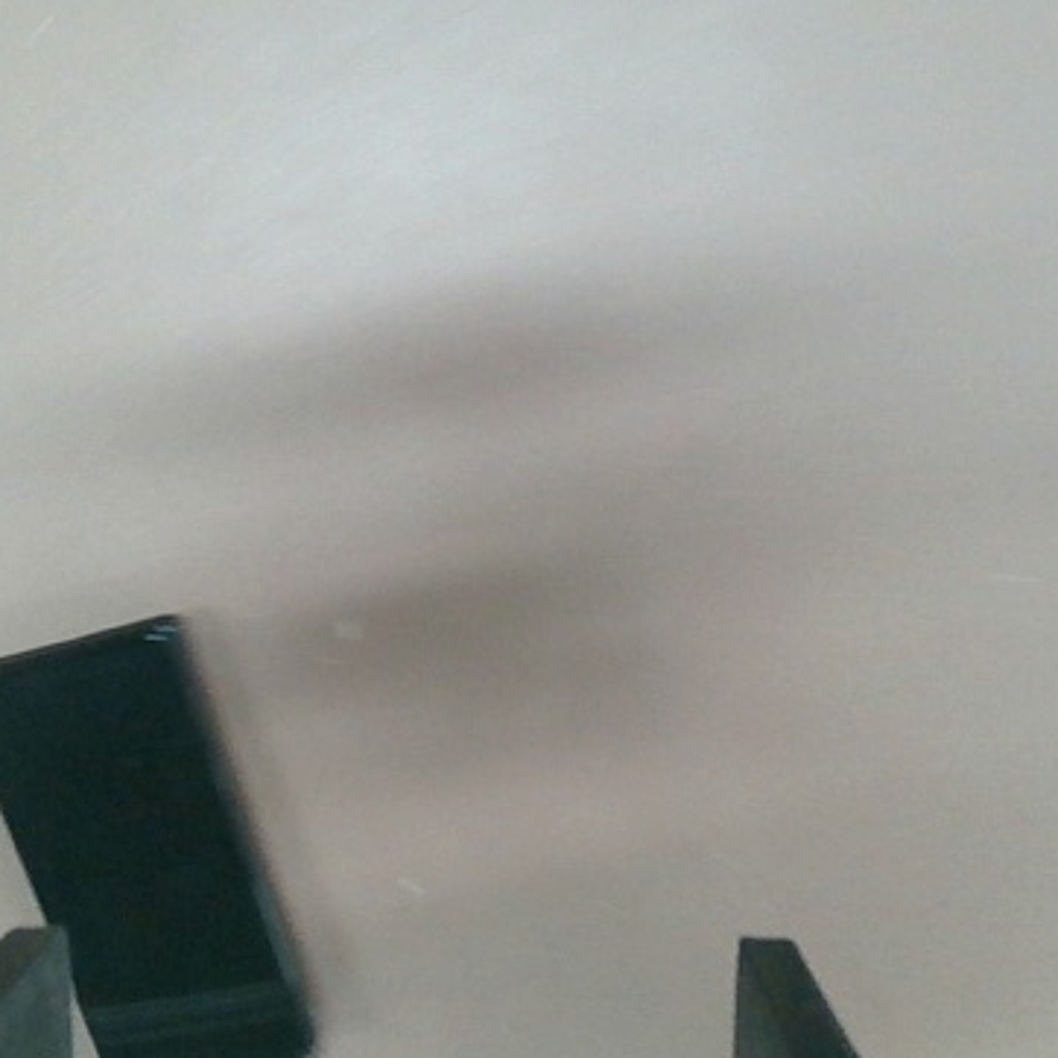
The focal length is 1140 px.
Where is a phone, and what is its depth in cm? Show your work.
Position in the image: (89, 729)
Opposite edges: (37, 896), (247, 824)
Apparent size = √((247 − 37)² + (896 − 824)²) = 222 px
Real size ≈ 7.4 cm
Depth = focal length × real size / apparent size = 1140 × 7.4 / 222 = 38.0 cm
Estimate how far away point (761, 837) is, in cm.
36.8
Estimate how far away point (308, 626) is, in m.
0.348
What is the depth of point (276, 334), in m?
0.326
